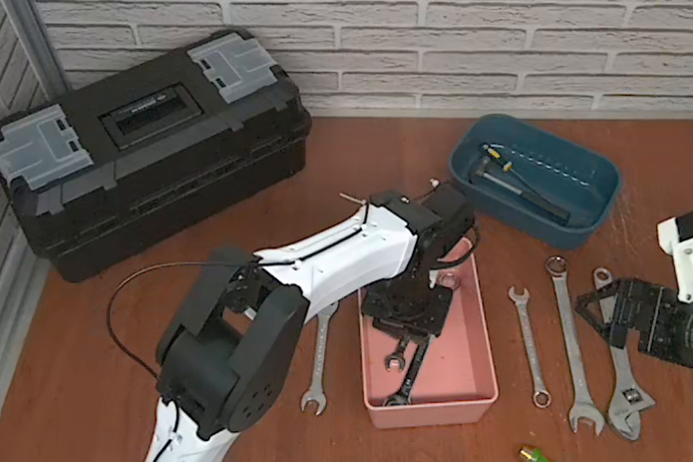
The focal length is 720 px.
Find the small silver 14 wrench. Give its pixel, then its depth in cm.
(540, 395), 91.3 cm
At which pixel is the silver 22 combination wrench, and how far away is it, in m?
(583, 411), 0.904 m
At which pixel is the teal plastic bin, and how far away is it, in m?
(526, 179), 1.137 m
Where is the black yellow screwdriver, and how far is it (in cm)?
(490, 148), 116.1 cm
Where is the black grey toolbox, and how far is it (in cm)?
(97, 173), 92.1 cm
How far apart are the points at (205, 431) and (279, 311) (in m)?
0.116
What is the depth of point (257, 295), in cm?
59.5
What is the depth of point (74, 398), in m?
0.917
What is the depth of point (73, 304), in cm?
100.1
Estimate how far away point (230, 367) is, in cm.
55.8
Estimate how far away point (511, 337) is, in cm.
97.6
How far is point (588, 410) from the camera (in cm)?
90.5
